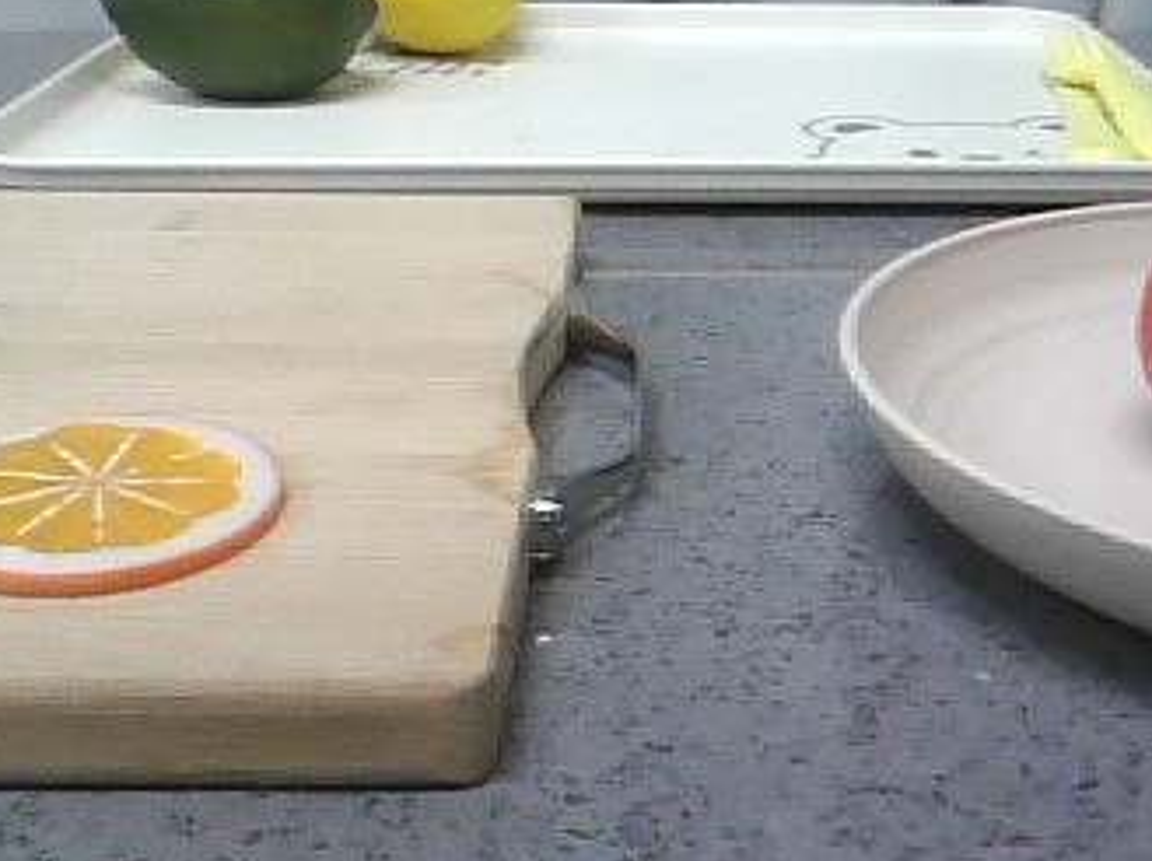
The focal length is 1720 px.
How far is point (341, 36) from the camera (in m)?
0.590
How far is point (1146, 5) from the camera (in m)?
0.757
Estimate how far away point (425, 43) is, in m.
0.662
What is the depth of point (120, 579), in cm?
24.8
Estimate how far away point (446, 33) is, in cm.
65.7
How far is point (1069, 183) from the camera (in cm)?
47.7
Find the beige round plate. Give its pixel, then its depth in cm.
(1003, 369), 36.3 cm
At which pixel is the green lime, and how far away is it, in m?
(229, 5), 0.573 m
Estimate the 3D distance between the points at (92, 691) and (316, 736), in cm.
3.0
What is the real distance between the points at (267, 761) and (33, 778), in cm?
3.2
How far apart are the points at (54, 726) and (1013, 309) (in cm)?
22.7
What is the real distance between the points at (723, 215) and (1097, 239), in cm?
13.1
